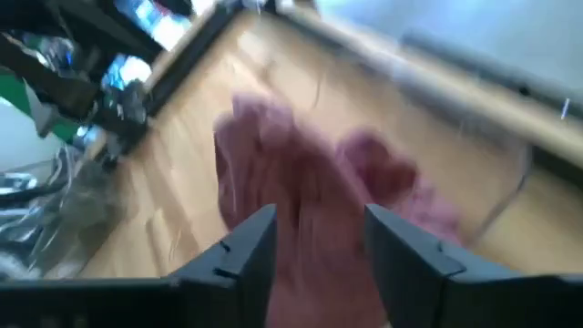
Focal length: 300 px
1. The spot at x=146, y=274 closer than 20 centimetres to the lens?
No
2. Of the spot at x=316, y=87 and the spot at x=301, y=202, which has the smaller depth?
spot at x=301, y=202
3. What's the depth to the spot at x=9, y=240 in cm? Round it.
62
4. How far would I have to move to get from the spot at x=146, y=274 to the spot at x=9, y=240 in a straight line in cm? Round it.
41
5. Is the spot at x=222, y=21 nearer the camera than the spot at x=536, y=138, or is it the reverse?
spot at x=536, y=138
